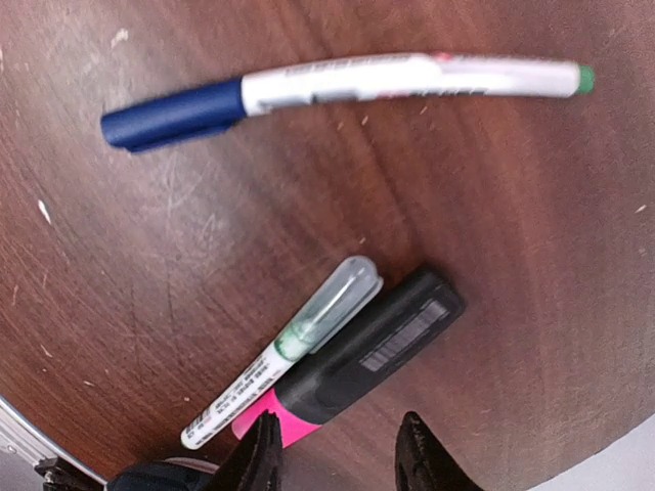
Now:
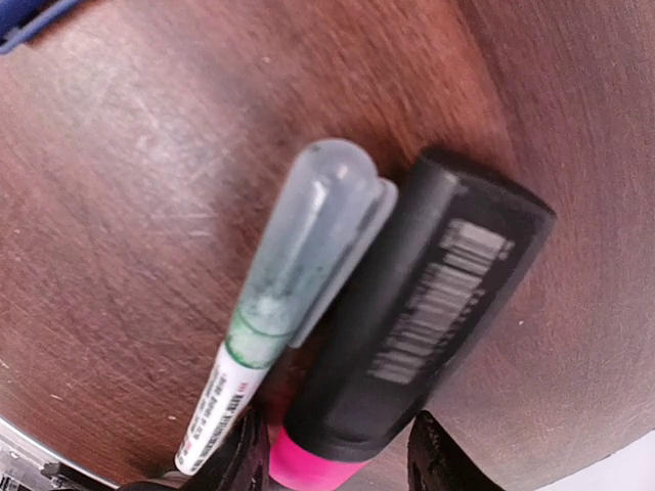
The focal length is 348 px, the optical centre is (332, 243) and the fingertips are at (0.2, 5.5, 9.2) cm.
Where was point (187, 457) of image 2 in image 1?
[200, 431]
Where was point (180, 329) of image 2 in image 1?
[212, 326]
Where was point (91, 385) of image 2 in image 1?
[127, 370]
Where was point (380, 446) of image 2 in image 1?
[338, 411]
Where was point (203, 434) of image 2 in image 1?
[227, 408]
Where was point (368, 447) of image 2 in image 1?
[333, 412]
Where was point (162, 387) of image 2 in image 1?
[186, 370]
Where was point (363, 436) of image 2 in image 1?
[334, 403]
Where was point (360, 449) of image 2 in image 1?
[327, 412]
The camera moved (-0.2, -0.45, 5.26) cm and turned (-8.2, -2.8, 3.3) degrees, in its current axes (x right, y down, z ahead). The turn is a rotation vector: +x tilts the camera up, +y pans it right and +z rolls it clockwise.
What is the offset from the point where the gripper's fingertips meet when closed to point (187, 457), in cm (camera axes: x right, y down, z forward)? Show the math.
Same point in image 1: (200, 431)
Lens distortion: significant, but it mostly cancels in the depth
Corrected for the turn = (200, 431) rotated by (8.2, 2.8, -3.3) degrees = (235, 375)
Shift in y = 375 - 457 = -82 px
Pixels from centre = 375 - 243 = 132 px
Depth = (focal length * move down - pixels from centre * move ahead) / shift = (348 * (-0.45) - 132 * 5.26) / (-82) = (-156.6 - 694.32) / (-82) = -850.92 / (-82) = 10.4 cm
Right of the camera ≈ -5.4 cm
Down from the camera ≈ 7.9 cm
From the fingertips = (right, down, depth) - fingertips = (-5.4, 7.9, 10.4) - (0.2, 5.5, 9.2) = (-5.6, 2.4, 1.2) cm
Is that point where the fingertips would close? no
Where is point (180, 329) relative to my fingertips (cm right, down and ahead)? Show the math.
Same point in image 1: (212, 326)
Lens distortion: significant, but it mostly cancels in the depth
Corrected for the turn = (212, 326) rotated by (8.2, 2.8, -3.3) degrees = (237, 280)
Shift in x = 237 - 180 = 57 px
Pixels from centre = 237 - 332 = -95 px
Depth = (focal length * move right - pixels from centre * move ahead) / shift = (348 * (-0.2) - (-95) * 5.26) / 57 = (-69.6 - (-499.7)) / 57 = 430.1 / 57 = 7.5 cm
Right of the camera ≈ -3.6 cm
Down from the camera ≈ 2.1 cm
From the fingertips = (right, down, depth) - fingertips = (-3.6, 2.1, 7.5) - (0.2, 5.5, 9.2) = (-3.8, -3.4, -1.7) cm
Is that point where the fingertips would close? no
